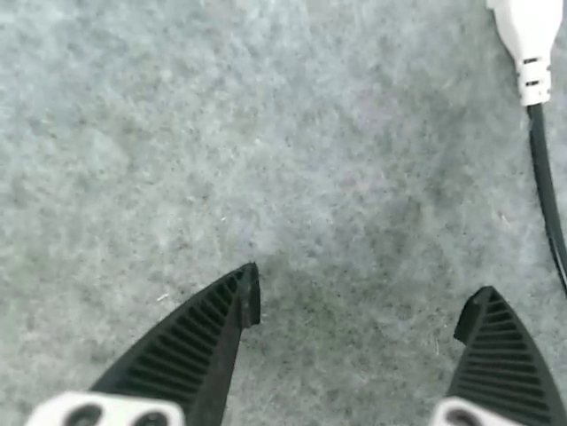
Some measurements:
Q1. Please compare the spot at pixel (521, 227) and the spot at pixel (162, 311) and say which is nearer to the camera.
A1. the spot at pixel (162, 311)

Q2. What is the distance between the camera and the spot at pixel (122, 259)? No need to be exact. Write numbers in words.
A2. twelve centimetres

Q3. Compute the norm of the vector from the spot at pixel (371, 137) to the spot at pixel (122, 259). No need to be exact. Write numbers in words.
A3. nine centimetres

